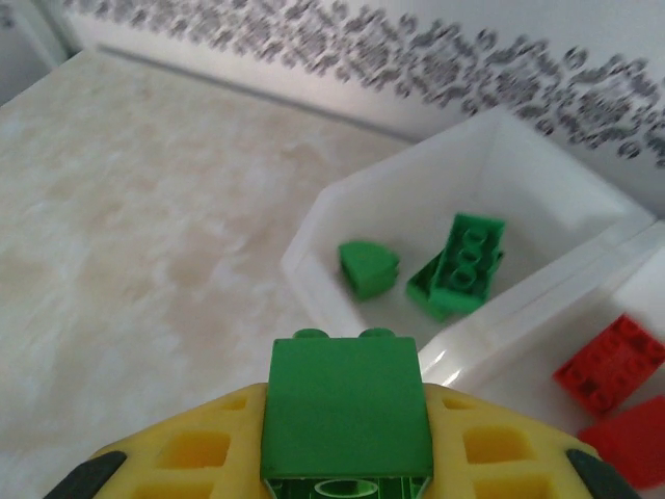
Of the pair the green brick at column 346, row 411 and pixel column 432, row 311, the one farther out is pixel column 432, row 311.
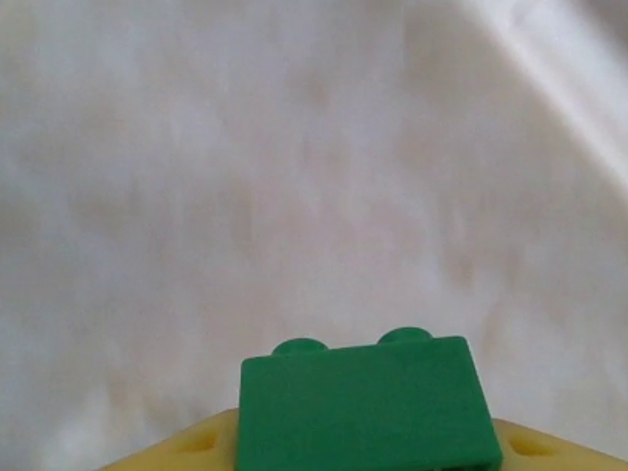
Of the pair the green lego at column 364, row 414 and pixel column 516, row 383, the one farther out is pixel column 516, row 383.
